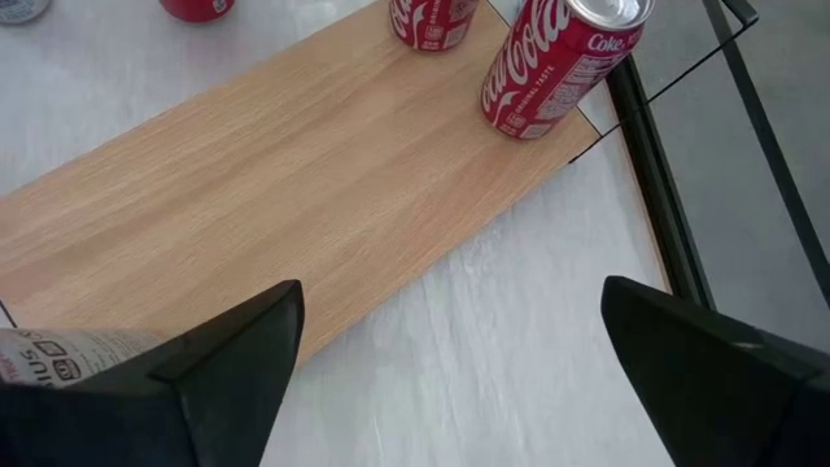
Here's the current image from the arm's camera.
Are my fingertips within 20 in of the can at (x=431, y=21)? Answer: Yep.
